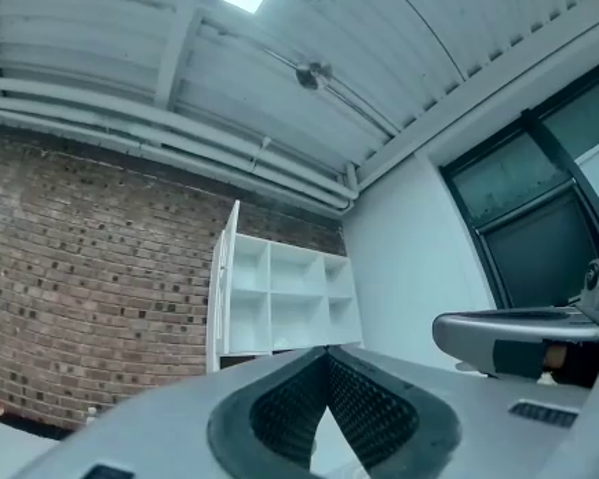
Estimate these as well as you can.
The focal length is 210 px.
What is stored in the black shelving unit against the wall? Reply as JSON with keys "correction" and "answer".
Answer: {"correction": "The shelving unit is white, not black.", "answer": "The compartments that can be seen clearly look empty."}
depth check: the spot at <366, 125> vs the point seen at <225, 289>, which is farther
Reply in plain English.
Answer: Looking at the spot at <366, 125> and the point seen at <225, 289>, the one further back is the spot at <366, 125>.
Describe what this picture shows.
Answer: A wide-angle view from a gripper shows its dark fingertips in front of a room with a brick wall, an open white cabinet with compartments, a dark-framed window and a ceiling with exposed pipes.
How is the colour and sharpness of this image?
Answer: The image has a cool, bluish-green tint and looks somewhat soft.
